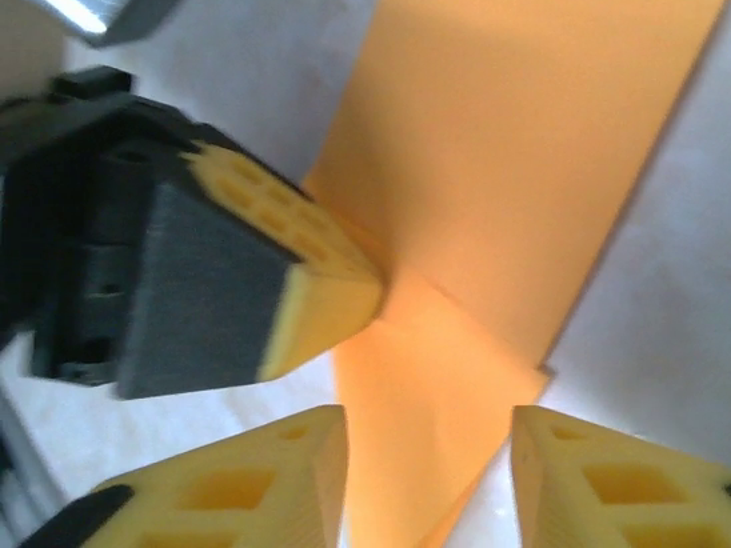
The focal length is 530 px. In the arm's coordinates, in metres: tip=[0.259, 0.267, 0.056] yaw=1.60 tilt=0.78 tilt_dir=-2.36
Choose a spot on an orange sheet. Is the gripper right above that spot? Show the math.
Orange sheet: pixel (531, 48)
Where the gripper would land: (533, 386)
Gap right in the picture ~ 0.003 m
Gap up in the picture ~ 0.087 m
Picture right, in the arm's axes = (cos(yaw), sin(yaw)) = (cos(1.60), sin(1.60)) = (-0.029, 1.000)
Picture up, in the arm's axes = (-sin(yaw), cos(yaw)) = (-1.000, -0.029)
Move = gap right * picture right + gap up * picture up = 0.003 * (-0.029, 1.000) + 0.087 * (-1.000, -0.029) = (-0.087, 0.000) m
New position = tip + move = (0.259, 0.267) + (-0.087, 0.000) = (0.172, 0.267) m
Length of the move = sqrt((-0.087)**2 + 0.000**2) = 0.087 m
Lined up (within 0.02 m)? 0.087 >= 0.02, so no
